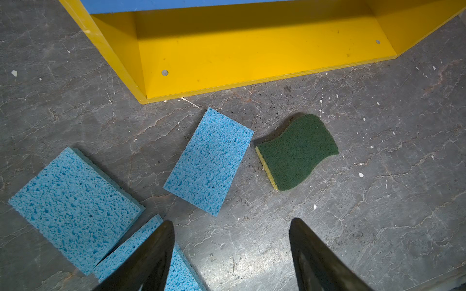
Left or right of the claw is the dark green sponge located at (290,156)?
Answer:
right
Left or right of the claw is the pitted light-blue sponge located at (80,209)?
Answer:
left
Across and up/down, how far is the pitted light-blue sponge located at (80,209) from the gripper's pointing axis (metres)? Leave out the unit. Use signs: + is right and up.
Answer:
(-0.174, -0.063)
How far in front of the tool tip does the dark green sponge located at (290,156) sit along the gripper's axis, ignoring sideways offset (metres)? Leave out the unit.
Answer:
0.131
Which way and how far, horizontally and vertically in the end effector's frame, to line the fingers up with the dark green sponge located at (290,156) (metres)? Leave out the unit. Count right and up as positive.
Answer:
(0.081, -0.034)
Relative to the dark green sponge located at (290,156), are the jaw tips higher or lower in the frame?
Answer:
lower
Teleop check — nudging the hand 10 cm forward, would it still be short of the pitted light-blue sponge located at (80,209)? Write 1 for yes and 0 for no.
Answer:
0
